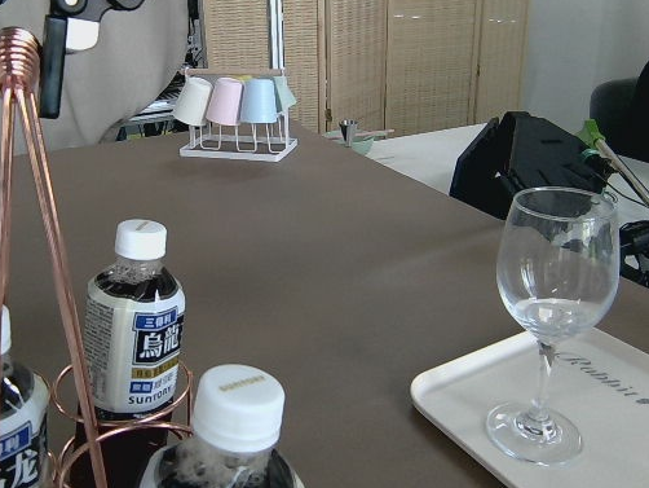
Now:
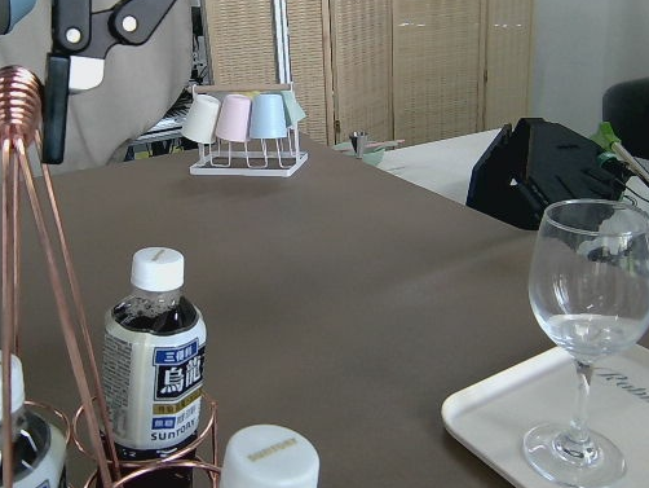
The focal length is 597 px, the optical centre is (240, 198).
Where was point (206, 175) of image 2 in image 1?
[196, 157]
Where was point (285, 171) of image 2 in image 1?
[273, 156]
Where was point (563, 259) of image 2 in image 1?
[530, 244]
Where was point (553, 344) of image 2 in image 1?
[521, 328]
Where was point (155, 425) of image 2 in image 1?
[133, 388]
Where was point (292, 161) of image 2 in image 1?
[282, 146]
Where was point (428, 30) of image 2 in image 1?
[423, 22]
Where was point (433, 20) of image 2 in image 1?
[429, 12]
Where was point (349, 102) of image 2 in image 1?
[342, 91]
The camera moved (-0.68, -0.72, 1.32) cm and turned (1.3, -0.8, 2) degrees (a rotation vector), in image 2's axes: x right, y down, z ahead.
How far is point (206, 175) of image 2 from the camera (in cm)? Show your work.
Same point in image 1: (196, 157)
Lens distortion: small
Without the rotation = (196, 157) rotated by (-1.3, 0.8, -2) degrees = (203, 172)
Shift in x = 203 - 206 = -3 px, too small to triangulate
Depth ~ 125.4 cm
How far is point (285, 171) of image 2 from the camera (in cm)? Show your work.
Same point in image 1: (273, 156)
Lens distortion: small
Without the rotation = (273, 156) rotated by (-1.3, 0.8, -2) degrees = (280, 168)
Shift in x = 280 - 285 = -5 px, too small to triangulate
Depth ~ 119.7 cm
